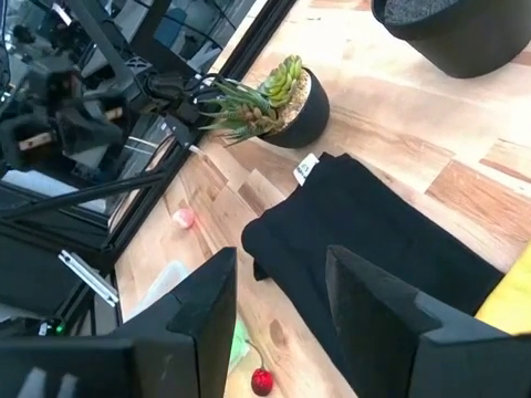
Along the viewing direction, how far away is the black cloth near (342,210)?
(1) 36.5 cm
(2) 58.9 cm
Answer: (1) 36.5 cm
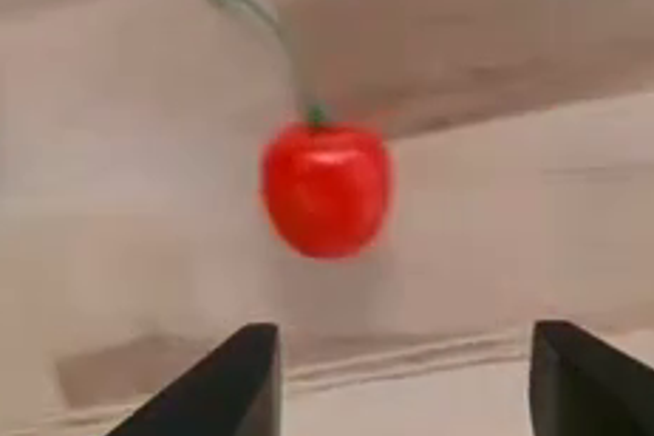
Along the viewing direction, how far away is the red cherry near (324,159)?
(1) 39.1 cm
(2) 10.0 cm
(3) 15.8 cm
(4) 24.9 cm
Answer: (3) 15.8 cm
